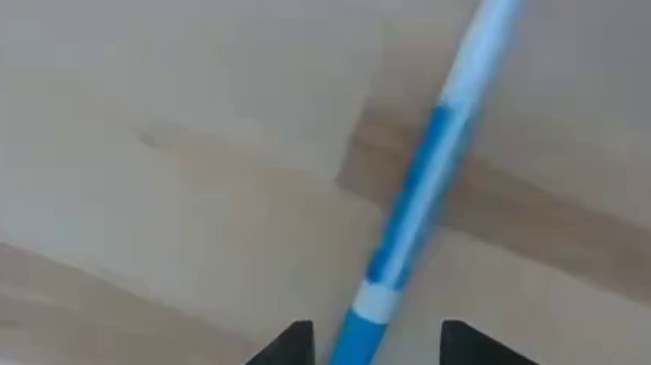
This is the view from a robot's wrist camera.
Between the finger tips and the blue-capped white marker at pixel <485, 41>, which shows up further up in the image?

The blue-capped white marker at pixel <485, 41> is further up in the image.

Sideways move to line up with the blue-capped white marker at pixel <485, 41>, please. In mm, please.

My estimate is 30 millimeters to the right.

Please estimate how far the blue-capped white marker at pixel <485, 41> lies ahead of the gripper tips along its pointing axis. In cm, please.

Around 4.6 centimeters to go.

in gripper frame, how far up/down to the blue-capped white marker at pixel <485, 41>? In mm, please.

Go 61 millimeters up.

